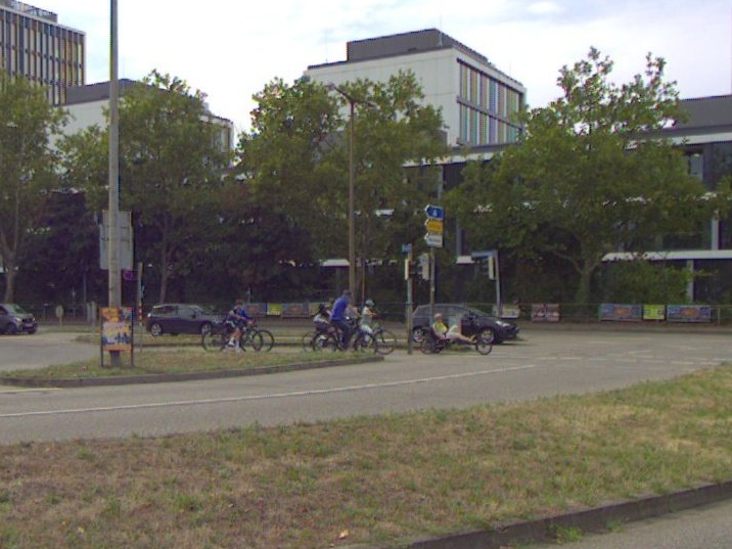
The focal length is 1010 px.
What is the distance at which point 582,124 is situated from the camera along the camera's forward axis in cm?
5191

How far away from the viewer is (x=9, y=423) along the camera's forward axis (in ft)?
35.0

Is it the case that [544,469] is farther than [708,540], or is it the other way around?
[544,469]

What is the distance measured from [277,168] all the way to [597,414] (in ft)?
136

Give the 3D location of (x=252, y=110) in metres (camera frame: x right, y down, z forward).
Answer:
(-6.62, -9.06, 58.28)

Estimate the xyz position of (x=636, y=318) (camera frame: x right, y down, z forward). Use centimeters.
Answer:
(1208, 204, 5098)

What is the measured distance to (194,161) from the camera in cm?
6056

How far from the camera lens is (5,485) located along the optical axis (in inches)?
256

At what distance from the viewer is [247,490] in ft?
23.5

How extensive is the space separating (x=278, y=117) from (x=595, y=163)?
1658 cm

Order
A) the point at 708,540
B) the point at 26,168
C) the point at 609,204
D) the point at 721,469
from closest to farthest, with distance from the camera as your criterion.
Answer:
the point at 708,540 < the point at 721,469 < the point at 609,204 < the point at 26,168

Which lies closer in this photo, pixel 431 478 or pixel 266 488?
pixel 266 488

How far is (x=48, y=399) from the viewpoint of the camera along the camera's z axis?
13919 millimetres

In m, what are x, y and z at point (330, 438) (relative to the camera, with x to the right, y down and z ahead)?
(-0.34, 1.44, 9.33)

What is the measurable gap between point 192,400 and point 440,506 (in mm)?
7357

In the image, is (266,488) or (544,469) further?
(544,469)

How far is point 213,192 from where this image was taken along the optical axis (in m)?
57.5

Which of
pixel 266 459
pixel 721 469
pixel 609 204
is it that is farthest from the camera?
pixel 609 204

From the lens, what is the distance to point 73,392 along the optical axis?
51.0 ft

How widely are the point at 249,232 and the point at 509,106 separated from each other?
15.4 m

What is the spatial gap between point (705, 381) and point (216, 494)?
12.3 meters

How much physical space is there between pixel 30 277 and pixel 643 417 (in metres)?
56.2

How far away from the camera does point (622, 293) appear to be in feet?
183
